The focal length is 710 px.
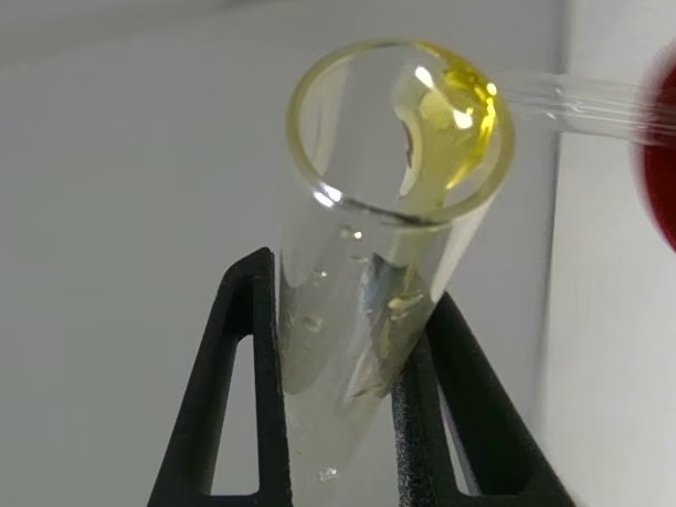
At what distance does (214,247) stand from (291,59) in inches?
4.65

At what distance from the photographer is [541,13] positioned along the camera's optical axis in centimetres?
42.8

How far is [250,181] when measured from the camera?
1.367 feet

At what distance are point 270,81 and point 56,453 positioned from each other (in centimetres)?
28.1

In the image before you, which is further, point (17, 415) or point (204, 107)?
point (17, 415)

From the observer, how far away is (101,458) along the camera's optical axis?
1.539 feet

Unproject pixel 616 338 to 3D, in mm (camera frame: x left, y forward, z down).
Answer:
(-170, 454, 53)

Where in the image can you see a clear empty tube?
(584, 106)

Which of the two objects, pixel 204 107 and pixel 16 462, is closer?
pixel 204 107

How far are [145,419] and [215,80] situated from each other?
9.06 inches

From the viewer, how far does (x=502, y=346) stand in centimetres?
53.9

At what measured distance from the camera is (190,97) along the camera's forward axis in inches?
15.15

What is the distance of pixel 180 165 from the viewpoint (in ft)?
1.312

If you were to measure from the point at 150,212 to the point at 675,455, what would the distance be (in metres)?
0.337

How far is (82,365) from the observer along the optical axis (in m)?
0.434

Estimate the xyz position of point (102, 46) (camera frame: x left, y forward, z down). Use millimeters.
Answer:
(121, 361, -106)

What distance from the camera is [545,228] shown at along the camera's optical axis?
499 millimetres

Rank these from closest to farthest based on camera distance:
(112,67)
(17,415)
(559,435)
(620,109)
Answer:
1. (112,67)
2. (620,109)
3. (17,415)
4. (559,435)
